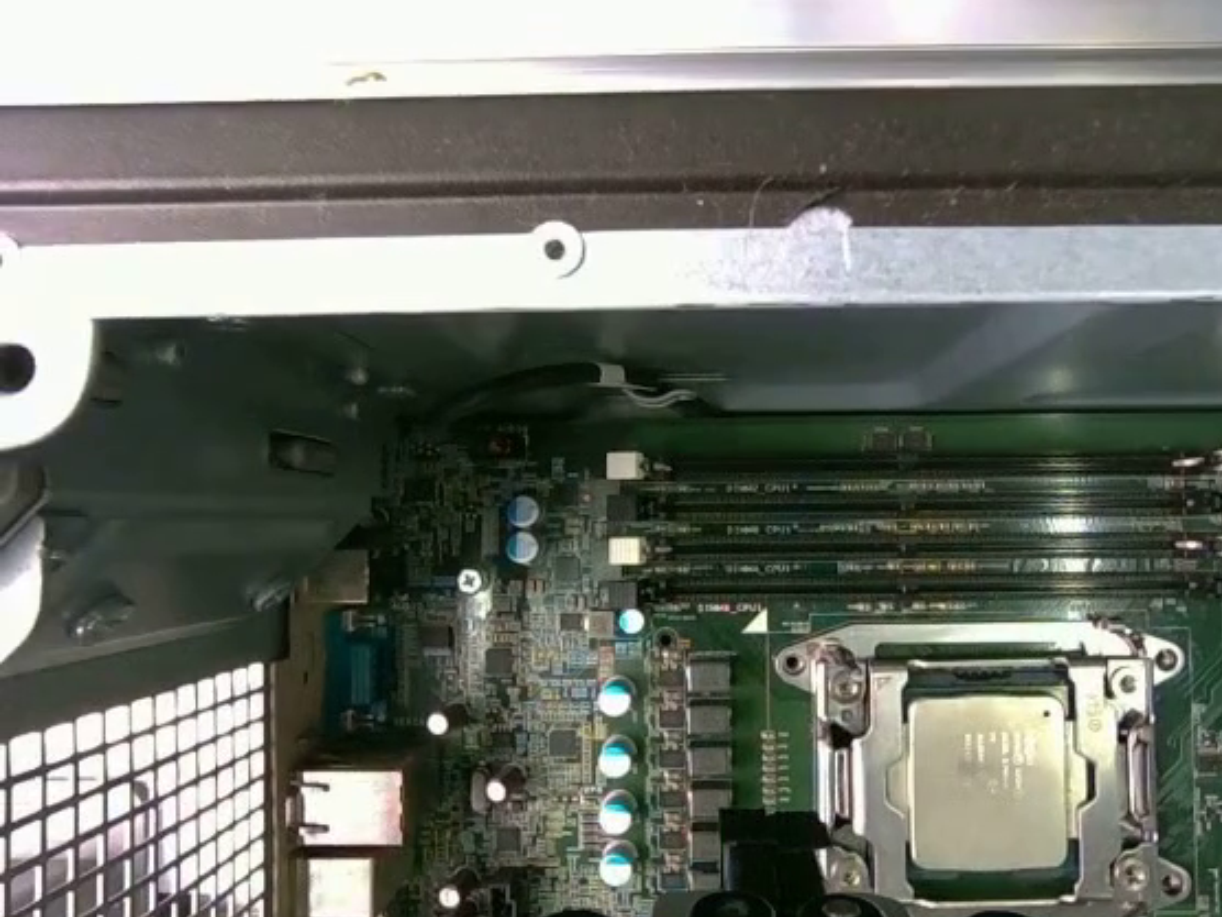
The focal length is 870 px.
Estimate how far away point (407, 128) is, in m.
0.074
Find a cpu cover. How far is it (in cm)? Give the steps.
Position in the image: (992, 652)
Edge pixels: (814, 780), (1154, 774)
Apparent size = √((1154 - 814)² + (780 - 774)²) = 340 px
True size ≈ 8.4 cm
Depth = focal length × true size / apparent size = 870 × 8.4 / 340 = 21.5 cm
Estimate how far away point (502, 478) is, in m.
0.224
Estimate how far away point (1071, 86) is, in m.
0.073
